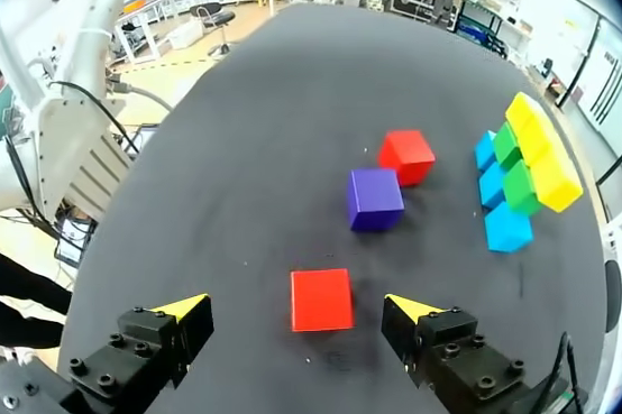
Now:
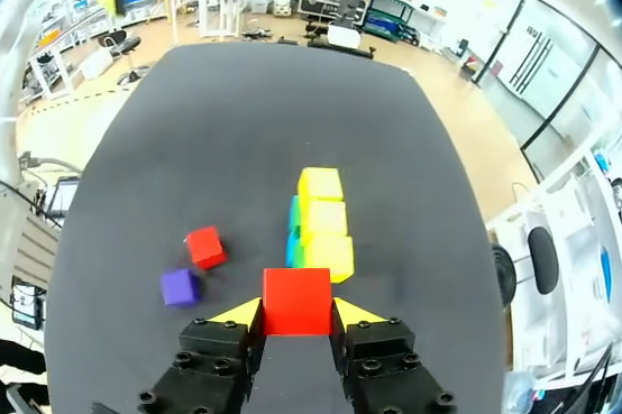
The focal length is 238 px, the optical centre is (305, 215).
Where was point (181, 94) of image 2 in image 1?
[325, 33]
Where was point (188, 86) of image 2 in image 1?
[330, 29]
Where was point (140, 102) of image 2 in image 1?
[276, 32]
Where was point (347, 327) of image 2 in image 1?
on the gripper
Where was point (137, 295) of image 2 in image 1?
[277, 208]
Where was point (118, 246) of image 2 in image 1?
[252, 145]
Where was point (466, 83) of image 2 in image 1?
[550, 106]
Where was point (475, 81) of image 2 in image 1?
[558, 105]
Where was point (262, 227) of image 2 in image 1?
[449, 159]
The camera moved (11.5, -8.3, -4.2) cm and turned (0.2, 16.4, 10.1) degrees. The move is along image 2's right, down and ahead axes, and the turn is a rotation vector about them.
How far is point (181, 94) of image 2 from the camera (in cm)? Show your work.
Same point in image 1: (325, 33)
Lens distortion: too large to triangulate
Estimated depth ≈ 34.9 cm
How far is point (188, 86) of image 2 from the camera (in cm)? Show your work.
Same point in image 1: (330, 29)
Lens distortion: too large to triangulate
Estimated depth ≈ 36.1 cm
